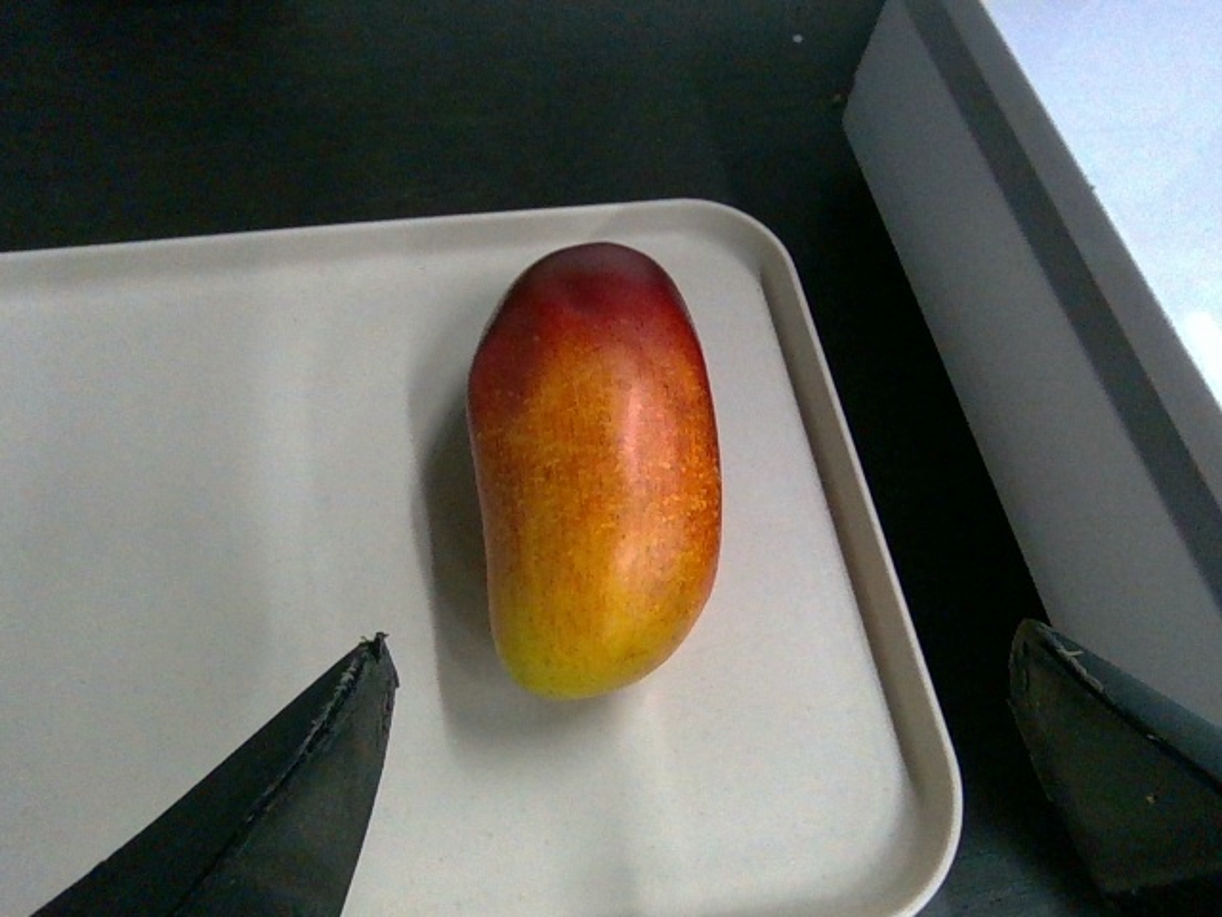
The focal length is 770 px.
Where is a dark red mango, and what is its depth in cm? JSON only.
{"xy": [594, 470], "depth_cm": 16.1}
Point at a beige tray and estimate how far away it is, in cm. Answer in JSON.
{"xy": [193, 478], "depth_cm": 21.3}
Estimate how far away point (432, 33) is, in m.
0.310
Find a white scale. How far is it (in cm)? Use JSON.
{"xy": [1072, 287], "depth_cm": 15.6}
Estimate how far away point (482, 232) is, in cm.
25.4
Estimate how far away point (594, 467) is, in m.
0.161
